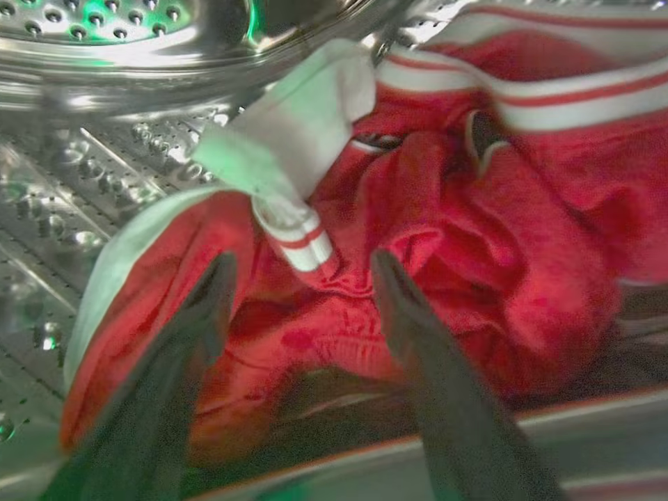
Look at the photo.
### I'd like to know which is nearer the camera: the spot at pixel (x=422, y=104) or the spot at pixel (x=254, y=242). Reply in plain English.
In this photo, of the spot at pixel (x=422, y=104) and the spot at pixel (x=254, y=242), the one closer to the camera is the spot at pixel (x=254, y=242).

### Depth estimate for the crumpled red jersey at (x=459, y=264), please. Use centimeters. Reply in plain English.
The z-distance from the camera to the crumpled red jersey at (x=459, y=264) is 14.3 cm.

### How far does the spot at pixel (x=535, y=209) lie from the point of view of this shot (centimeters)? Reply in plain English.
The distance from the camera to the spot at pixel (x=535, y=209) is 13.2 cm.

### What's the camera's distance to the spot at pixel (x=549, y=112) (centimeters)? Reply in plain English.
The camera is separated from the spot at pixel (x=549, y=112) by 13.3 cm.

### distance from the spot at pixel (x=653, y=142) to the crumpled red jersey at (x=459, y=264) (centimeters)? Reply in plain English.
The crumpled red jersey at (x=459, y=264) lies at a distance from the spot at pixel (x=653, y=142) of about 7.7 cm.

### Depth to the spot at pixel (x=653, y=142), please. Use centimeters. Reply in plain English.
From the lens, the spot at pixel (x=653, y=142) is about 12.0 cm away.

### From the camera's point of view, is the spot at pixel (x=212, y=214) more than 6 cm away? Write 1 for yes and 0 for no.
1

